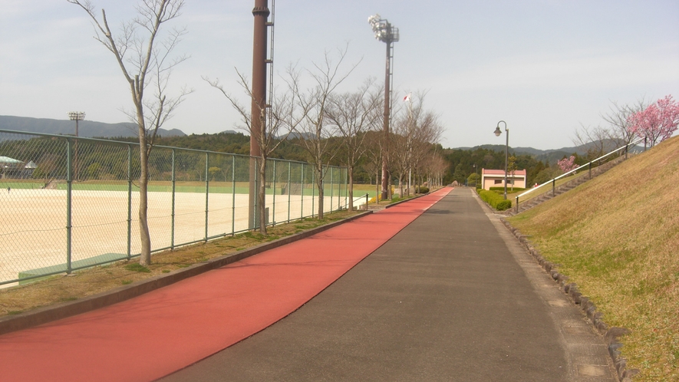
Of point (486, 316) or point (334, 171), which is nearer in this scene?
point (486, 316)

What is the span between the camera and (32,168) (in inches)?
297

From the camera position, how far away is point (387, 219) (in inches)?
955

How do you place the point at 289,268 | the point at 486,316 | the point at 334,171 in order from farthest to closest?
the point at 334,171 > the point at 289,268 > the point at 486,316

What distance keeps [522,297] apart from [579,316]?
49.5 inches

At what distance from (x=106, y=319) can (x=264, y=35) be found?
1191 cm

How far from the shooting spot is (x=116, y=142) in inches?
348

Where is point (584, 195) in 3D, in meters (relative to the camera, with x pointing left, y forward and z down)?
(-8.93, 18.67, 0.15)

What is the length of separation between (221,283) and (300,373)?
4.37 m

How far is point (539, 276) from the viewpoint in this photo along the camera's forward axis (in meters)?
10.4

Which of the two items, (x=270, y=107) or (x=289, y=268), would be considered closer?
(x=289, y=268)

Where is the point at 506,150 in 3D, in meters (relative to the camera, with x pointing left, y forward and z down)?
(-12.22, 37.41, -2.94)

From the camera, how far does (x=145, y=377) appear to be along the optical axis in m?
4.61

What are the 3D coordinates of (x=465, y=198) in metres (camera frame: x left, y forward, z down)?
(-13.43, 54.62, 0.78)

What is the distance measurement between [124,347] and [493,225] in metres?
19.5

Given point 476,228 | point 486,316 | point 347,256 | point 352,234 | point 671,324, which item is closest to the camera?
point 671,324

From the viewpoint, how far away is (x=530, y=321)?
702 cm

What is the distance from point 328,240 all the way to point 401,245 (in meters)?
2.28

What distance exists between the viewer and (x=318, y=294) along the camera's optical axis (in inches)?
324

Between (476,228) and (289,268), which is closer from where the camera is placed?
(289,268)

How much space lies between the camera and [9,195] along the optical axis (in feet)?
26.2

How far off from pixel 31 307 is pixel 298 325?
3.26 meters

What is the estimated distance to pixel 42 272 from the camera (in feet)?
25.7
